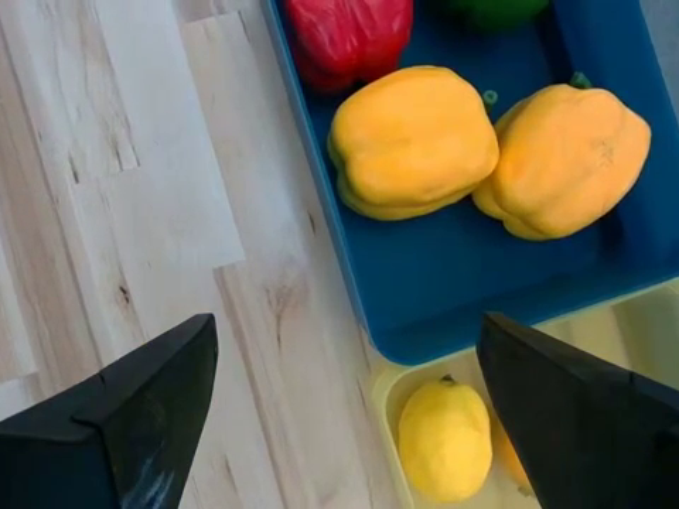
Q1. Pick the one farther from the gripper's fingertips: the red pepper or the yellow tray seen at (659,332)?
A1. the yellow tray

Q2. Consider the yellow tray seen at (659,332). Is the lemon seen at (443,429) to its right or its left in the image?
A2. left

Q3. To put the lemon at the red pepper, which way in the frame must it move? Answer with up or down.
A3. up

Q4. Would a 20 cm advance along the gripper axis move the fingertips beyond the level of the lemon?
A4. yes

